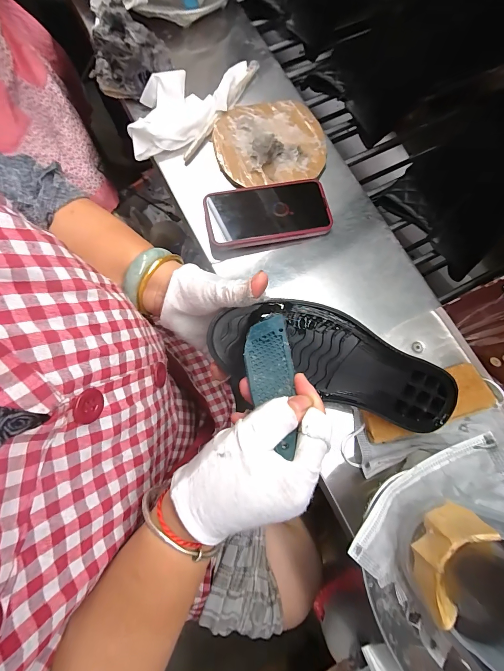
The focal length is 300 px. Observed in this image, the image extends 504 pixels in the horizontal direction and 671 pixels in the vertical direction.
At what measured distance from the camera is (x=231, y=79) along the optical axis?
17.56 inches

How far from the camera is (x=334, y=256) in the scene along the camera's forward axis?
397 mm

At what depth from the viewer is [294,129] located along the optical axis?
42.7 cm

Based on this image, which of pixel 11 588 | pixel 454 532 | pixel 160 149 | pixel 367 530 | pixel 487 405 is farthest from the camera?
pixel 160 149

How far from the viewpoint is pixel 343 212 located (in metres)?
0.407

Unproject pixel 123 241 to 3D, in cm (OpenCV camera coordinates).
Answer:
(-12.9, -9.5, 30.3)

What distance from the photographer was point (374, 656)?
0.278 meters

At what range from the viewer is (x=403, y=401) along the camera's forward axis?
0.292 meters

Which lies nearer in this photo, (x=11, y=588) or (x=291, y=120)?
(x=11, y=588)

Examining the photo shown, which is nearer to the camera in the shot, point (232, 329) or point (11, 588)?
point (11, 588)

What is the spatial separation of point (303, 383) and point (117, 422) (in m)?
0.140

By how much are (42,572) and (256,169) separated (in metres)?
0.450

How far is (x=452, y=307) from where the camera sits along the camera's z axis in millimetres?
358

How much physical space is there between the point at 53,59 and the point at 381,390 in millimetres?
1126

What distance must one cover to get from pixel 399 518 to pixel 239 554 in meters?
0.217

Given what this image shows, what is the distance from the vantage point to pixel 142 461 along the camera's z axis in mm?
243

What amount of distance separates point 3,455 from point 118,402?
71 millimetres

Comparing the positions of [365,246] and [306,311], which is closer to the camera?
[306,311]

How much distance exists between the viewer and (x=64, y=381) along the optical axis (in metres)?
0.182

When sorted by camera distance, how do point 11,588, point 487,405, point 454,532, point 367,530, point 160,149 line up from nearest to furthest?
point 11,588
point 454,532
point 367,530
point 487,405
point 160,149

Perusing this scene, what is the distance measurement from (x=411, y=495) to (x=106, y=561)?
10.49 inches

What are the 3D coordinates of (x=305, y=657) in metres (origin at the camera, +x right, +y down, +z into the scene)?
(0.147, 0.880, 0.817)

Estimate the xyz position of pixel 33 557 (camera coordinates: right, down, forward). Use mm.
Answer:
(-126, 128, 173)
